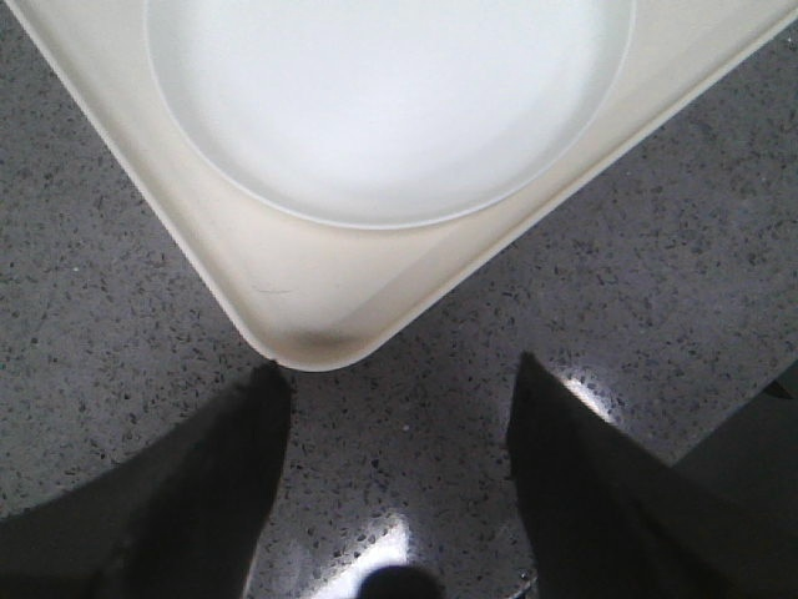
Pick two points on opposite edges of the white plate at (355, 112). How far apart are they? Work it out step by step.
True size ~ 16.0 cm
Edges: (172, 114), (594, 114)
Apparent size = 594 - 172 = 422 px
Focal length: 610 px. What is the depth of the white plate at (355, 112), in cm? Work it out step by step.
Distance from the camera = focal length * true size / apparent size = 610 * 16.0 / 422 = 23.1 cm
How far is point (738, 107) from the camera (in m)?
0.233
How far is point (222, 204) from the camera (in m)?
0.242
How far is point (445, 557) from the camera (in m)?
0.209
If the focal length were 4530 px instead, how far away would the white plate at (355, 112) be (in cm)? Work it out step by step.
Distance from the camera = focal length * true size / apparent size = 4530 * 16.0 / 422 = 171.8 cm
